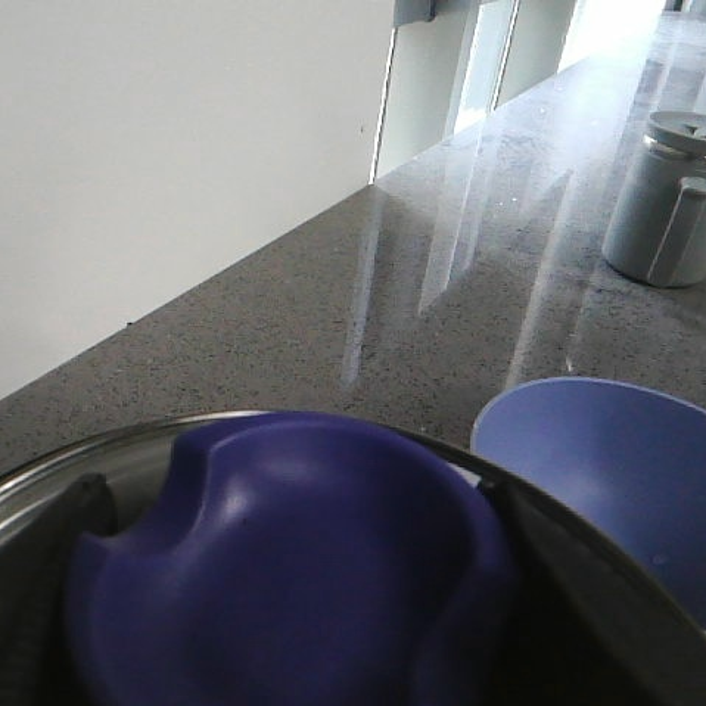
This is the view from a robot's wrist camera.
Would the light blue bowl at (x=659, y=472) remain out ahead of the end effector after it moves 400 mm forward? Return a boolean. false
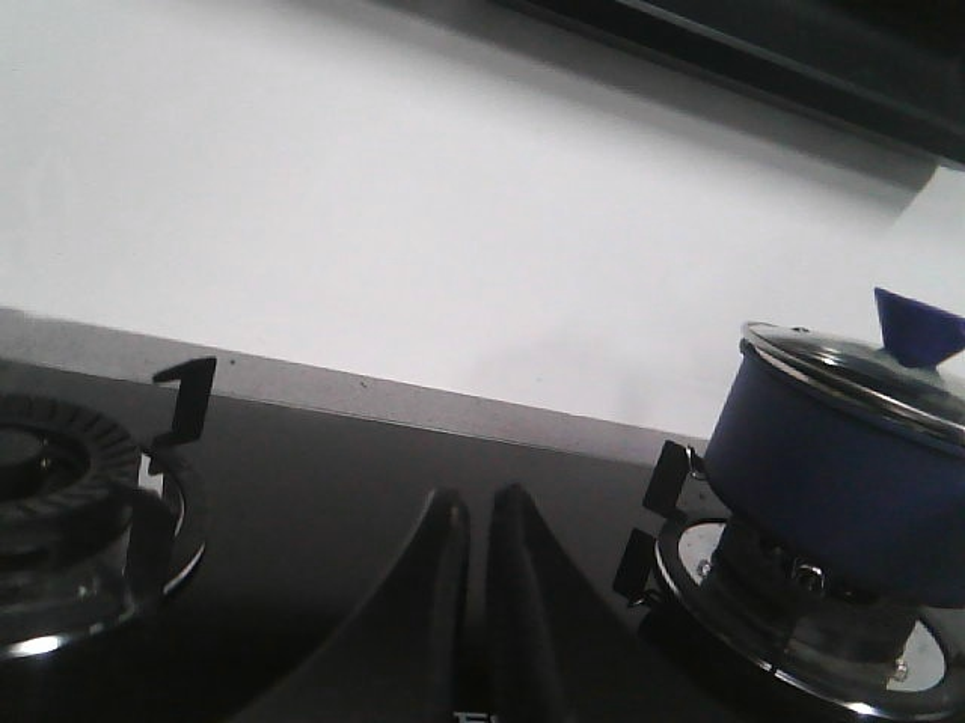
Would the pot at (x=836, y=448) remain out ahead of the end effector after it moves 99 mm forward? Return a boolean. true
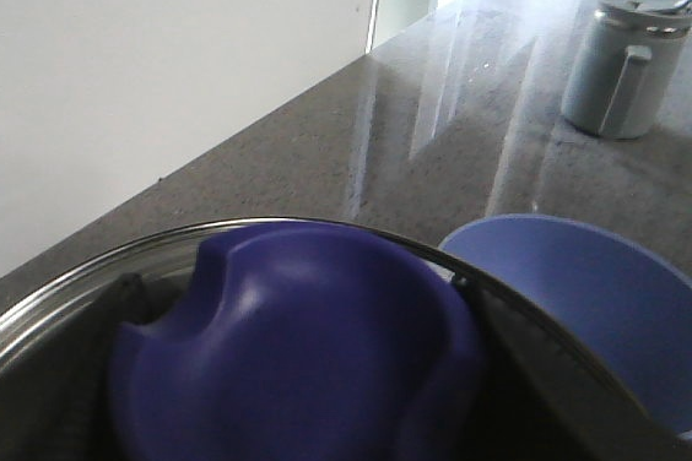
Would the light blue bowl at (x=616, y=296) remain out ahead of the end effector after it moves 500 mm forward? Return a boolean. false
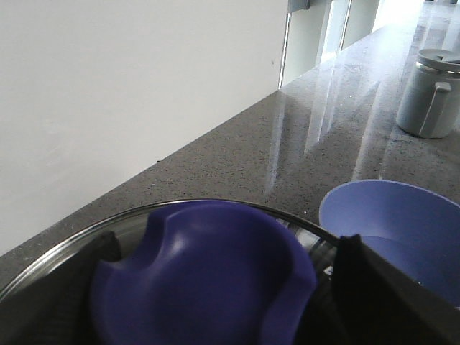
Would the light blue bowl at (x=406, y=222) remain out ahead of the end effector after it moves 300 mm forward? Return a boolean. false
